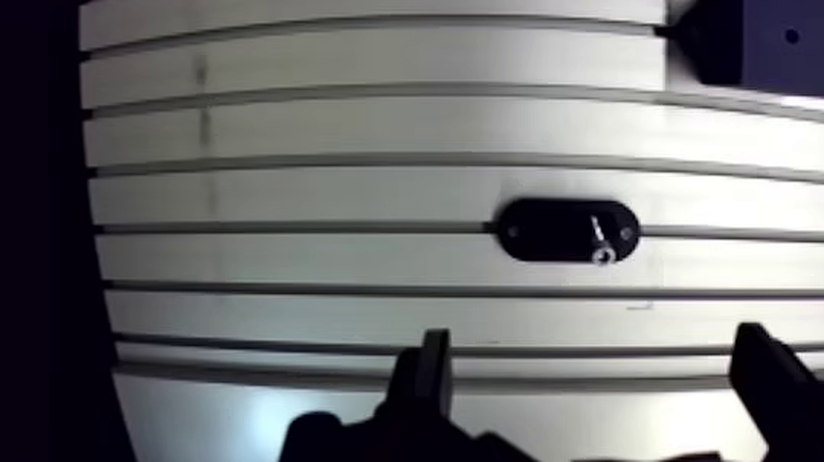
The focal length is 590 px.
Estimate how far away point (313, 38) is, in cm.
38.2
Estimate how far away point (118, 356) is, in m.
0.456
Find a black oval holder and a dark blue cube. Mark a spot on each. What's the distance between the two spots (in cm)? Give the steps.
Black oval holder: pixel (534, 227), depth: about 41.6 cm
Dark blue cube: pixel (762, 37), depth: about 32.0 cm
Gap in the image plane: about 18.2 cm
Depth gap = 41.6 - 32.0 = 9.6 cm
Distance = sqrt(gap in the image plane^2 + depth gap^2) = sqrt(18.2^2 + 9.6^2) = 20.6 cm
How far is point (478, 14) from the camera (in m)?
0.384
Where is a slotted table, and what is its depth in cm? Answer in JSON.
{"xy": [305, 125], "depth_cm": 40.2}
